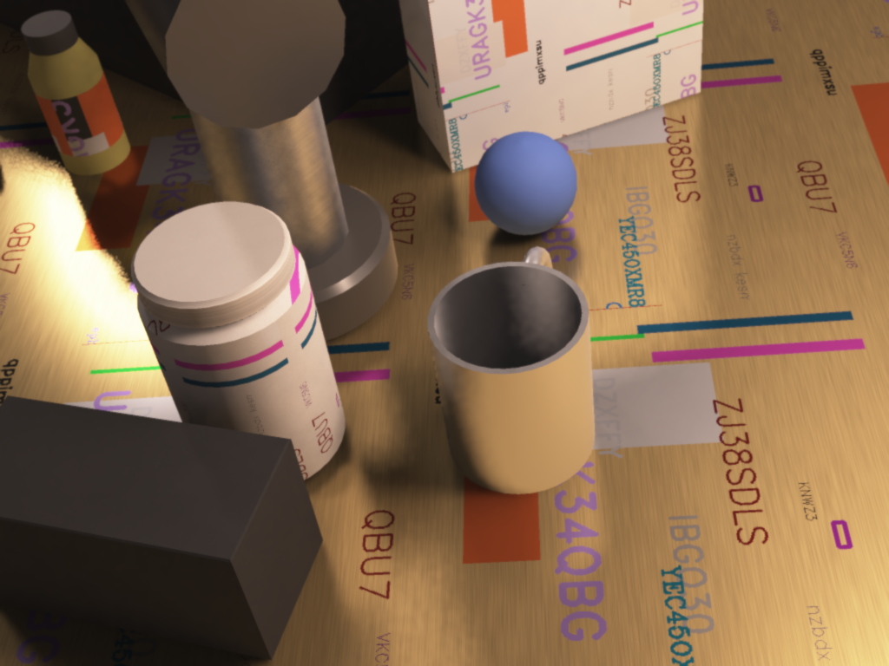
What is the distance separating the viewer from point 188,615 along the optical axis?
50.3 cm

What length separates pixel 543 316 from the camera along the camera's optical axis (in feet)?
1.860

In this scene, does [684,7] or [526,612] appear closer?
[526,612]

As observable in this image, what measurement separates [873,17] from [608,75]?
0.672 ft

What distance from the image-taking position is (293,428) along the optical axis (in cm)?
54.8

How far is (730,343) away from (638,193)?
130mm

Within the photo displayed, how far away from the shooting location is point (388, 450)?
0.587m

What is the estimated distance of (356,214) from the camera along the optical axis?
663 millimetres

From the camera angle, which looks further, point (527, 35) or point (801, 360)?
point (527, 35)

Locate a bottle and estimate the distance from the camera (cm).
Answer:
(74,95), 74.1 cm

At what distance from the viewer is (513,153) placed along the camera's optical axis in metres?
0.651

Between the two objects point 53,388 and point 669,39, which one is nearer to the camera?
point 53,388

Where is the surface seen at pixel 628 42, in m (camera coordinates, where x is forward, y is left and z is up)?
(0.721, -0.108, 0.171)

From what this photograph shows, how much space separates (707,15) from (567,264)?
0.266m

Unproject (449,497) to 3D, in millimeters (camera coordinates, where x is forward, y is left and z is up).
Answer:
(562, -2, -76)

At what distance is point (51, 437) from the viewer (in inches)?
20.43

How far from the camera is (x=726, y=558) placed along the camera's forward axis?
0.521 meters

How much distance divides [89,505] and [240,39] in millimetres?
205

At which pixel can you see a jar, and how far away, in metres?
[239,328], 0.502 metres
